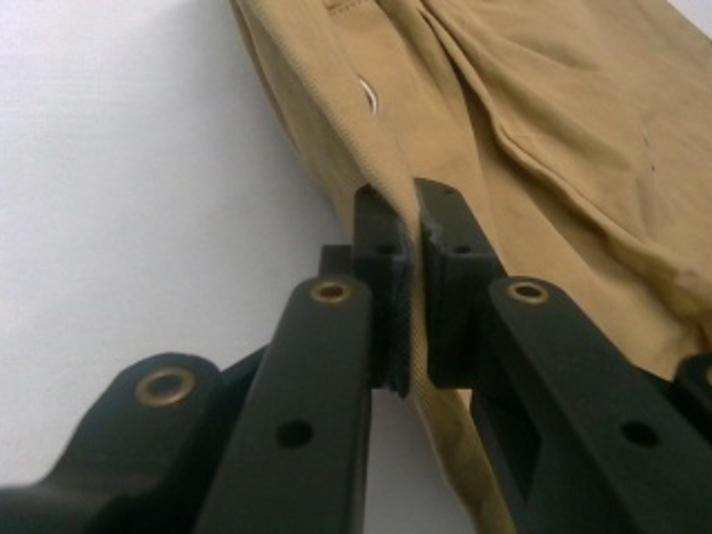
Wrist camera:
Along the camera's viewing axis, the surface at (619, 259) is one hundred sixty-five millimetres out.
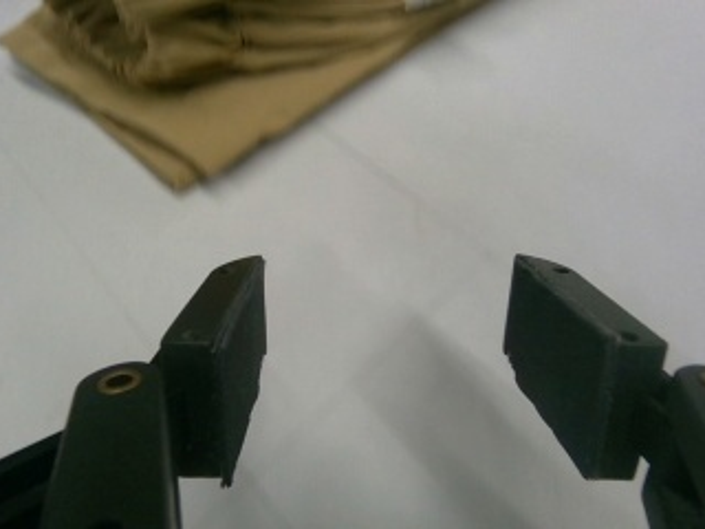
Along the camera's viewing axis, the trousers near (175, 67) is one hundred eighty-seven millimetres out.
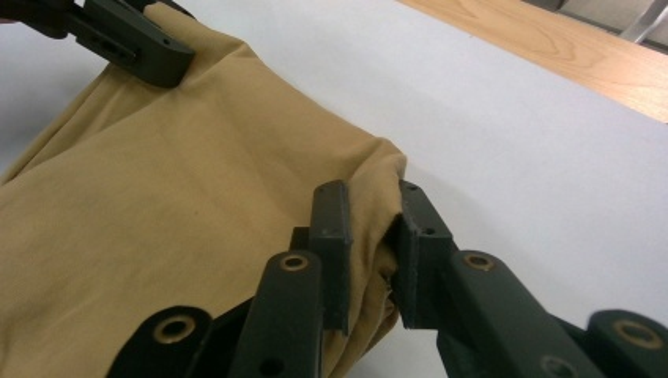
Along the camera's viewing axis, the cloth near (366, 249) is ninety-one millimetres out.
